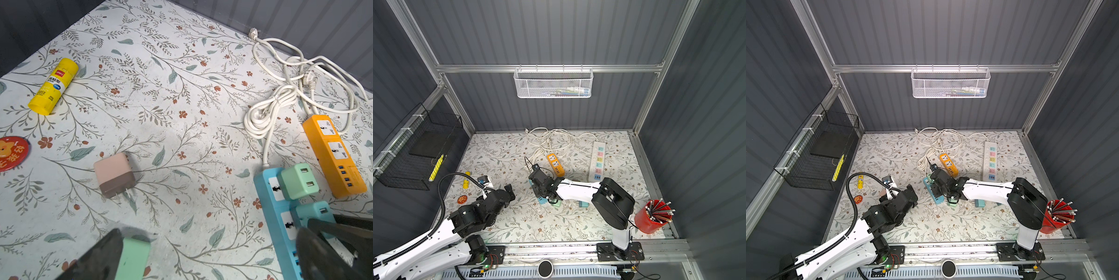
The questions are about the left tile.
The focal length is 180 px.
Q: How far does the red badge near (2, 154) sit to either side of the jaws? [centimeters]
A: Left: 26.7 centimeters.
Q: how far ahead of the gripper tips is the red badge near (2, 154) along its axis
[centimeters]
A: 13.7 centimeters.
